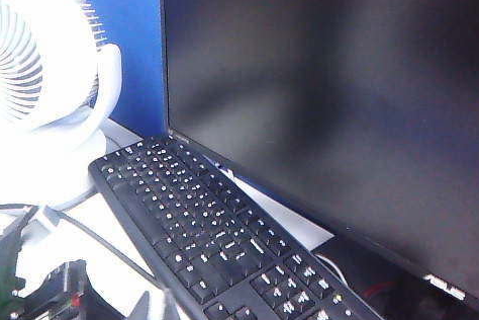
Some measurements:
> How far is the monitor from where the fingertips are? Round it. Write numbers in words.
Twenty-seven centimetres.
